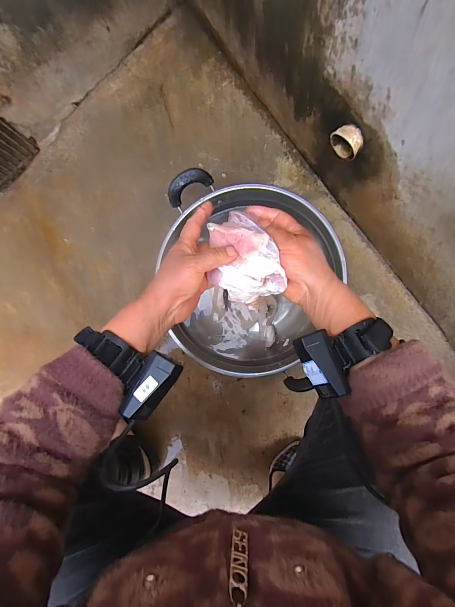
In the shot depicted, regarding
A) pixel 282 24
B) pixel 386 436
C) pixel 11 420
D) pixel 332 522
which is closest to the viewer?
pixel 11 420

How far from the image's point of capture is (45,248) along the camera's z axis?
0.714 metres

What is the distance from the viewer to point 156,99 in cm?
68.2

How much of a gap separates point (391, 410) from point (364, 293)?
0.393m

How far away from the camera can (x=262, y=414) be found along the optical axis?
0.647 metres

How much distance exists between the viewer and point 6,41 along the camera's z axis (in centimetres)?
52.8

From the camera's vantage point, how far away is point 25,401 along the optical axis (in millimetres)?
257

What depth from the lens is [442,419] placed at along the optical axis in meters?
0.257

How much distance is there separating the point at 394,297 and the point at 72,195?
737 mm

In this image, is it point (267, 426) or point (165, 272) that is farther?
point (267, 426)

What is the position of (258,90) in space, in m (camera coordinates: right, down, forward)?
(0.062, -0.426, 0.635)

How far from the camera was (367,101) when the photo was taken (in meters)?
0.400

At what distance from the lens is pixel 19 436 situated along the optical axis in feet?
0.794

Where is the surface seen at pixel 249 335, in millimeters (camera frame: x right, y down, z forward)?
(46, 68, 623)

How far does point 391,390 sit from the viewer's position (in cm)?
27.7

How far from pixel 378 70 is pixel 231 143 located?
357mm

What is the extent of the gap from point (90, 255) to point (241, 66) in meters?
0.503

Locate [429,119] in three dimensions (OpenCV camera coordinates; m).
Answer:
(0.220, -0.199, 0.340)

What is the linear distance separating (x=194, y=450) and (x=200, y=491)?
90 millimetres

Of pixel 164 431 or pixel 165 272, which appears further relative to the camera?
pixel 164 431

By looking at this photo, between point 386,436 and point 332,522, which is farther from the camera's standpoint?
point 332,522

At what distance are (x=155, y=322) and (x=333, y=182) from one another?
1.585 feet

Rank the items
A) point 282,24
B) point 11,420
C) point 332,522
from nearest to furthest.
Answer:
point 11,420, point 332,522, point 282,24
